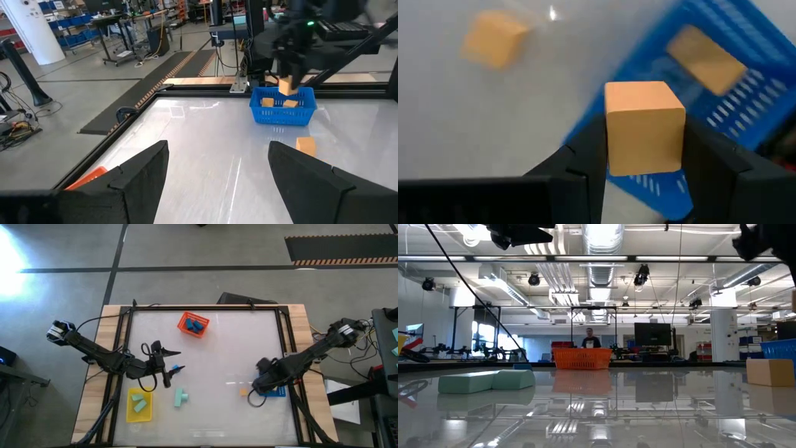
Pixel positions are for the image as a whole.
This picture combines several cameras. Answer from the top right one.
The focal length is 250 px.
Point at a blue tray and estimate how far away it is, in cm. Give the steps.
Pixel: (756, 48)
Edges: (660, 22), (782, 121)
Span in pixels = sqrt((782 - 660)^2 + (121 - 22)^2) = 157 px
Actual span: about 11.0 cm
Depth = focal length * actual span / span in pixels = 250 * 11.0 / 157 = 17.5 cm
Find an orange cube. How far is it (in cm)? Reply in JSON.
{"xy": [642, 127], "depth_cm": 9.8}
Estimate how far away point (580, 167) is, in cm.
6.3
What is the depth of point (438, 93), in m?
0.218
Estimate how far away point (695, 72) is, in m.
0.181
